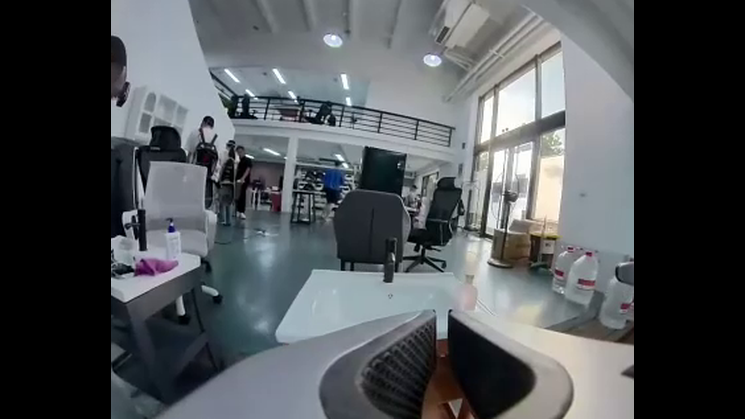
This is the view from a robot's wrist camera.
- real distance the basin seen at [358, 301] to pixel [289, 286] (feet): 4.2
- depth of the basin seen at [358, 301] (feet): 2.2
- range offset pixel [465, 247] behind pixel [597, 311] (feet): 8.2
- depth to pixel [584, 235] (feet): 5.4
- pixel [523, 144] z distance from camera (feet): 11.0
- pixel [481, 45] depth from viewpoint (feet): 13.6
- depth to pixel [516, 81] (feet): 11.9
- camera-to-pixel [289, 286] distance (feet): 5.6
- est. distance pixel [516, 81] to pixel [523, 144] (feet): 6.3
